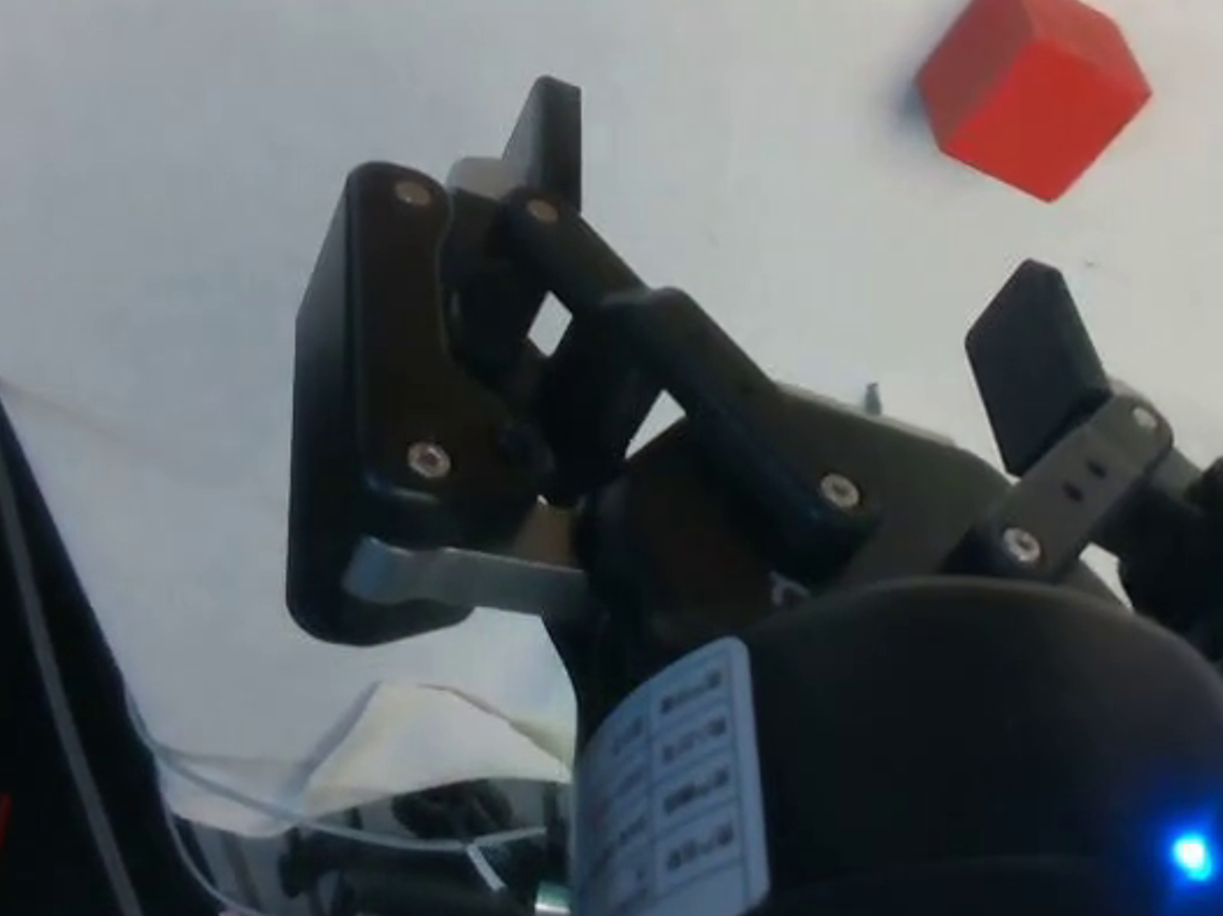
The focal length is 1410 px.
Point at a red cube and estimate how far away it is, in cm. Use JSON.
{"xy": [1033, 82], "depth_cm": 45.2}
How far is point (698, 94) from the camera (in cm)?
51.5
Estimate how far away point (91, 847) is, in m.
1.06
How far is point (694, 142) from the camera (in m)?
0.53
